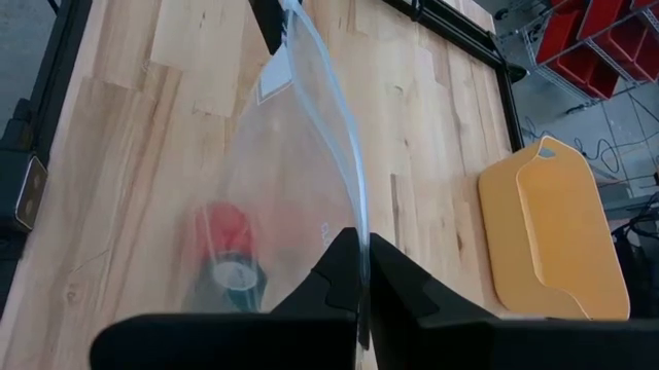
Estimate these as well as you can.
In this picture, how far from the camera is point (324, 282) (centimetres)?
6.9 cm
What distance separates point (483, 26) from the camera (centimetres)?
75.8 cm
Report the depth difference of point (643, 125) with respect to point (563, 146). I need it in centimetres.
387.3 cm
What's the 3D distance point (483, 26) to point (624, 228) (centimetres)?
225.3 cm
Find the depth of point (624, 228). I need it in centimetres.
219.9 cm
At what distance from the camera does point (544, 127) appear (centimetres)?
289.7 cm
